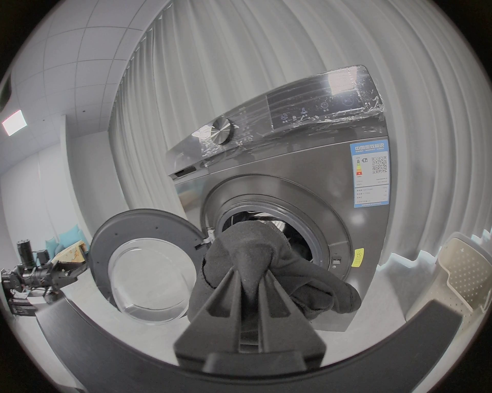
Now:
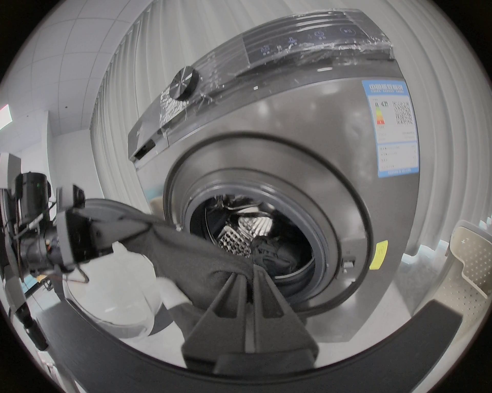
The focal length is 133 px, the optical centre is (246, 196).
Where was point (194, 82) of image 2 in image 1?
[232, 133]
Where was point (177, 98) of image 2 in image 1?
[218, 143]
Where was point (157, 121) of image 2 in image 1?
[199, 154]
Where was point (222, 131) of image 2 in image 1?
[252, 171]
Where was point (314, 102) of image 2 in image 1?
[314, 159]
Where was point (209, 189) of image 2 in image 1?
[240, 206]
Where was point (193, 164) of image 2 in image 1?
[227, 188]
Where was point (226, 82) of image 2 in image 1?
[256, 140]
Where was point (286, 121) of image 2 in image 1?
[294, 170]
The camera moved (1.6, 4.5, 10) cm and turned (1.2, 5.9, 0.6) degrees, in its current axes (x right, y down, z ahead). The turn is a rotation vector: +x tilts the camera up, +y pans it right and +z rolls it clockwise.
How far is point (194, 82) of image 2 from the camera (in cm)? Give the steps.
Same point in image 1: (232, 133)
Lens distortion: too large to triangulate
Depth by eye ≈ 15.2 cm
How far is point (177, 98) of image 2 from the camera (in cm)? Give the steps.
Same point in image 1: (218, 143)
Lens distortion: too large to triangulate
Depth by eye ≈ 16.2 cm
